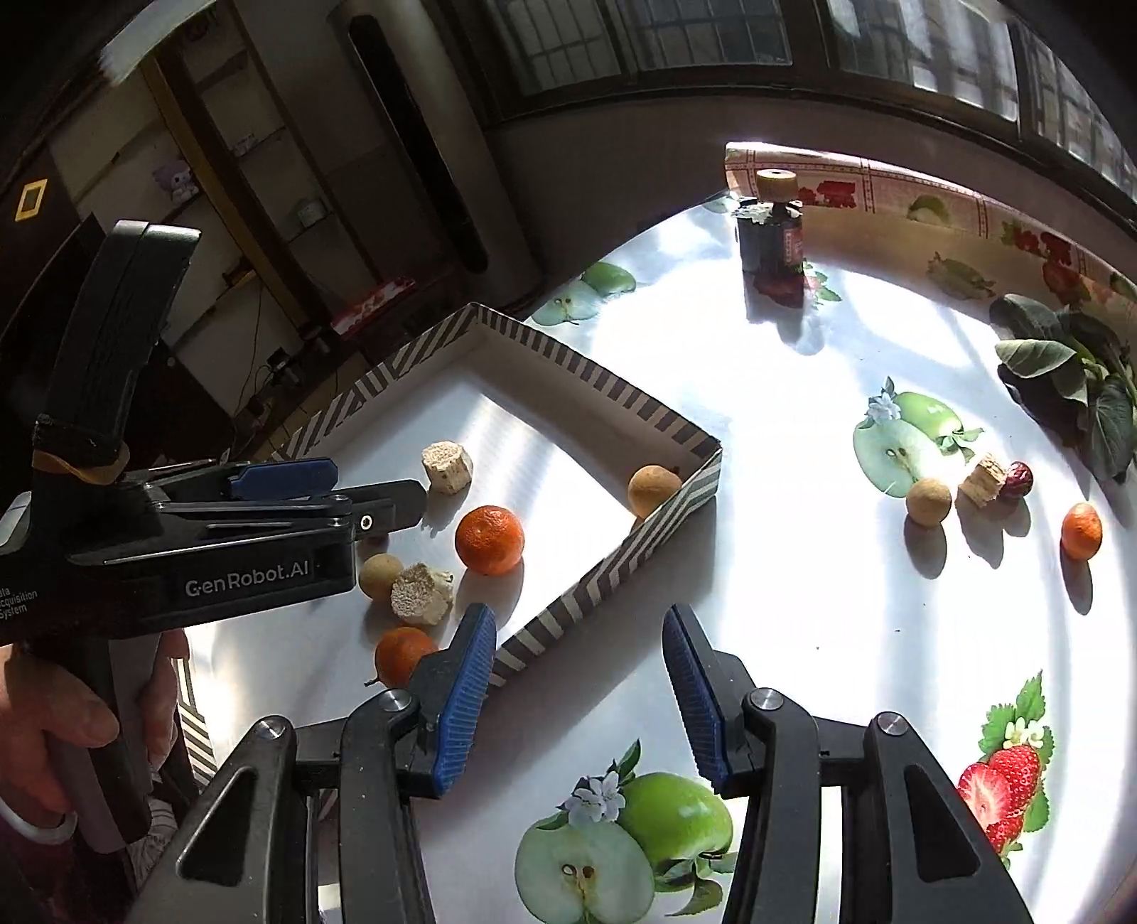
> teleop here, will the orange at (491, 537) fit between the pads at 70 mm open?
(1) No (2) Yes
2
